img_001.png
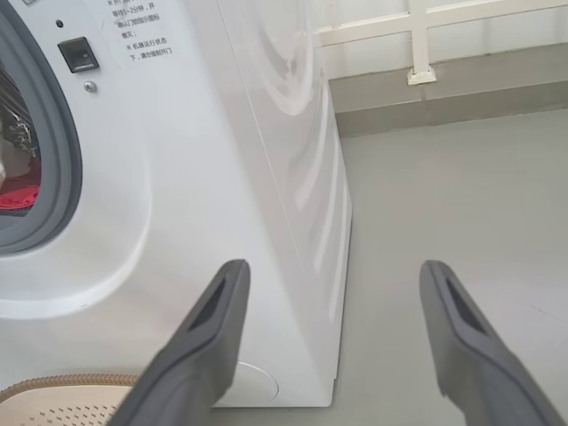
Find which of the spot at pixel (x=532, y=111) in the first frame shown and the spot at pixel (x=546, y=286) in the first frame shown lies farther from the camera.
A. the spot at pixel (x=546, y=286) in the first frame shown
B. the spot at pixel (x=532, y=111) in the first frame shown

B. the spot at pixel (x=532, y=111) in the first frame shown

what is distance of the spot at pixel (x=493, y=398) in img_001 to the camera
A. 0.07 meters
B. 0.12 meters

A. 0.07 meters

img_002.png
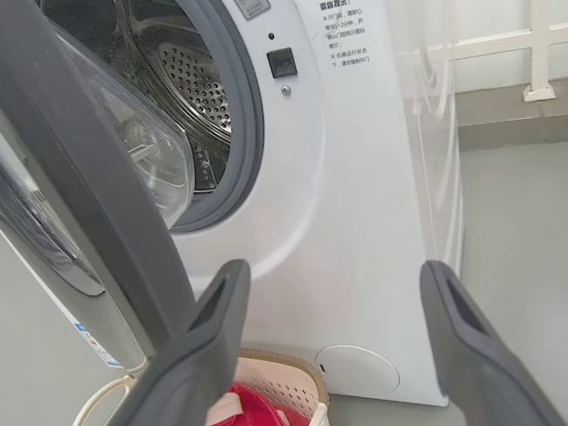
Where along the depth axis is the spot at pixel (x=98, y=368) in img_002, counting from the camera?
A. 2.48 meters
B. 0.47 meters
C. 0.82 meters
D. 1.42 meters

C. 0.82 meters

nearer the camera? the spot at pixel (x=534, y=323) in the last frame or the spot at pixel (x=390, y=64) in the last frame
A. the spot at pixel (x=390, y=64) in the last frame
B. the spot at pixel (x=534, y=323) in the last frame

A. the spot at pixel (x=390, y=64) in the last frame

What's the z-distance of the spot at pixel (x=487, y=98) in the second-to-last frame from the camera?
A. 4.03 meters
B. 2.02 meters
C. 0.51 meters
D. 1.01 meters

D. 1.01 meters

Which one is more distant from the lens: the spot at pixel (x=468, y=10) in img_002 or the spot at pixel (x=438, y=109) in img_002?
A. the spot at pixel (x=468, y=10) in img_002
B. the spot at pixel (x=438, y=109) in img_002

A. the spot at pixel (x=468, y=10) in img_002

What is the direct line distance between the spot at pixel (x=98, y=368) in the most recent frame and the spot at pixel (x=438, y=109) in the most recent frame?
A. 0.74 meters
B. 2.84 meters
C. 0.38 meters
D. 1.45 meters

A. 0.74 meters

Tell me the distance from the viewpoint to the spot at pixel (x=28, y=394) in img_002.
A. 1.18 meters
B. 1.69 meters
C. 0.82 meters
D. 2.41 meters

C. 0.82 meters

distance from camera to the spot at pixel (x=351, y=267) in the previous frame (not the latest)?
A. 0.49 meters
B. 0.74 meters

B. 0.74 meters

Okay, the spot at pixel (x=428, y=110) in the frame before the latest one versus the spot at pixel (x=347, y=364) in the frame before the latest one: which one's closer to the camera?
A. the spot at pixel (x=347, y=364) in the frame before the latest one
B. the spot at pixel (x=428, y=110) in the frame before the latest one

A. the spot at pixel (x=347, y=364) in the frame before the latest one

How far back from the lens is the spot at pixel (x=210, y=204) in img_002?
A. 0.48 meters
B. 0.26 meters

A. 0.48 meters

